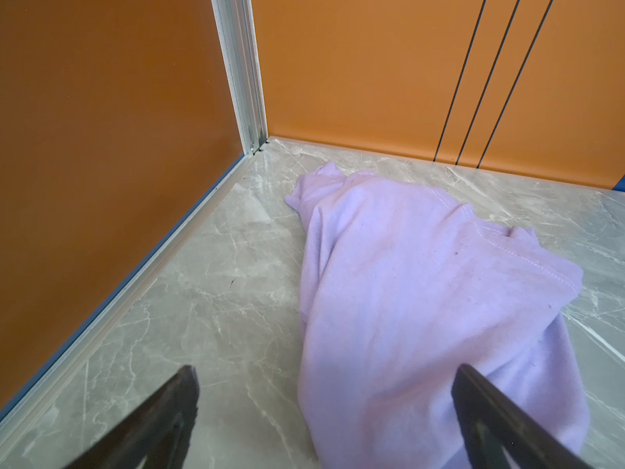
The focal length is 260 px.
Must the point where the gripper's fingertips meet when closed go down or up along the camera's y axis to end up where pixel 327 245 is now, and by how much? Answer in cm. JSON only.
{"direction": "up", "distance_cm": 4.1}

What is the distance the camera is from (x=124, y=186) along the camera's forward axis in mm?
309

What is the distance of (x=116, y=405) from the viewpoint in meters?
0.204

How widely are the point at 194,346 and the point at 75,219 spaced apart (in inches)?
6.66

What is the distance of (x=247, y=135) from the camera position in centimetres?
50.4

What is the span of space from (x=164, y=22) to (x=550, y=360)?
48.7 centimetres

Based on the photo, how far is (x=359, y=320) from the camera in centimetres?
17.9

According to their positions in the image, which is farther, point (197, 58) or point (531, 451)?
point (197, 58)

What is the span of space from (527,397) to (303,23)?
47.9 cm

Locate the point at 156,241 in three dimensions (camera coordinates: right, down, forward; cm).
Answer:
(-20.6, 0.9, 36.5)

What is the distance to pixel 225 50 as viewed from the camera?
0.409 meters

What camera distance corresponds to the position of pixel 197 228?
325mm

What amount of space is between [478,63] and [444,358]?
0.376m

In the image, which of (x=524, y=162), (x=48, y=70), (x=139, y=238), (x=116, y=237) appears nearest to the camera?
(x=48, y=70)

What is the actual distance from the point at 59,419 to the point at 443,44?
535 mm

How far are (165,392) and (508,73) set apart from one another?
48.1 centimetres

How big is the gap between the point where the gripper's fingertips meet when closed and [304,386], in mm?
74

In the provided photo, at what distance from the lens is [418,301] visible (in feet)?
0.655

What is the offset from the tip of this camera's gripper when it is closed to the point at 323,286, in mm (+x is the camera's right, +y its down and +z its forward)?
(3, -14, 96)

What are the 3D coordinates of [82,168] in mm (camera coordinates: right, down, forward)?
(-219, -59, 264)

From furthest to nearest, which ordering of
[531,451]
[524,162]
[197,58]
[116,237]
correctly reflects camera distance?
[524,162] → [197,58] → [116,237] → [531,451]

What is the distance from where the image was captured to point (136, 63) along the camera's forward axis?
0.289 meters

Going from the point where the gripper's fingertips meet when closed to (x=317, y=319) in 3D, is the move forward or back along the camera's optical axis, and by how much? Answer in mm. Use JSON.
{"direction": "forward", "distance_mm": 81}

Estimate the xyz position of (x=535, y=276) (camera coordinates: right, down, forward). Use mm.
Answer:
(202, 35, 225)

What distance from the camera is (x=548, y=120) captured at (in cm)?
36.1

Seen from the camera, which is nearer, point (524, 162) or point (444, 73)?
point (444, 73)

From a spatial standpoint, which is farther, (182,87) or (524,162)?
(524,162)
